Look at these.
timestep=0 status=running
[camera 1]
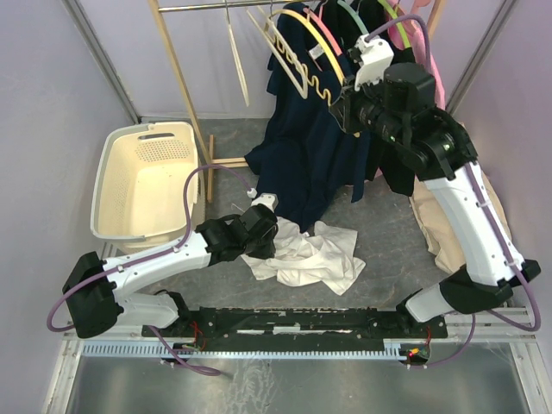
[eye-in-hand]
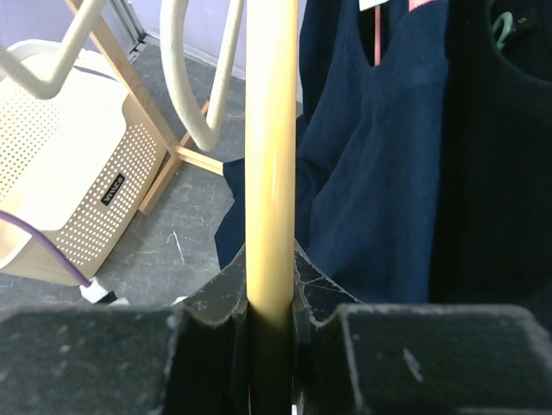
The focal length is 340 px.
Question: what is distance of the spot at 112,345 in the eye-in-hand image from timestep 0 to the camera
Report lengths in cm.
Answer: 3.2 centimeters

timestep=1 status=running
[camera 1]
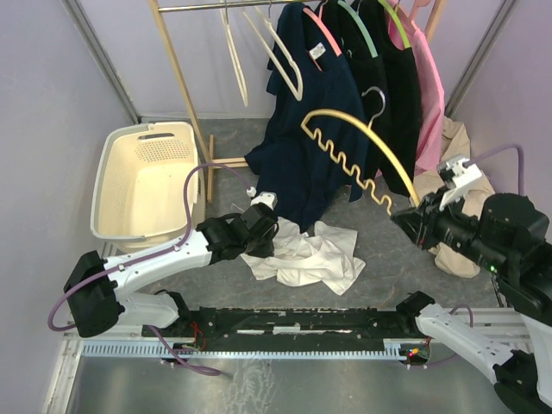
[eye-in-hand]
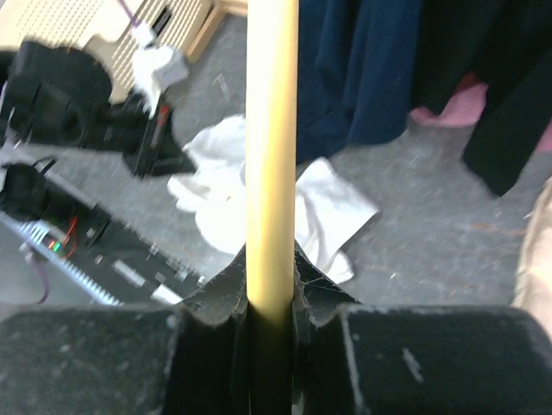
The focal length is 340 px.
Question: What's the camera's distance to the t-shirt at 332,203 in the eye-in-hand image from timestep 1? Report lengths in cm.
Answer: 50.2 centimeters

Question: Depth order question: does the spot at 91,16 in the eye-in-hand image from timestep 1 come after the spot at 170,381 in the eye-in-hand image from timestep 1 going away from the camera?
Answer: Yes

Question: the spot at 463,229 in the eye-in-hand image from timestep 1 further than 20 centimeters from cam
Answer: Yes

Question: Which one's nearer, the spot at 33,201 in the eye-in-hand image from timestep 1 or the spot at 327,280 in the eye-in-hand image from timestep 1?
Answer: The spot at 327,280 in the eye-in-hand image from timestep 1

